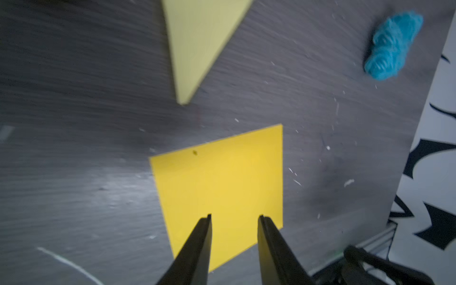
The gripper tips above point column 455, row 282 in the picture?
Yes

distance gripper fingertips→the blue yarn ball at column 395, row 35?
Approximately 31.4 centimeters

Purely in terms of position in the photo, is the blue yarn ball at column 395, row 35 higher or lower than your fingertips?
Higher

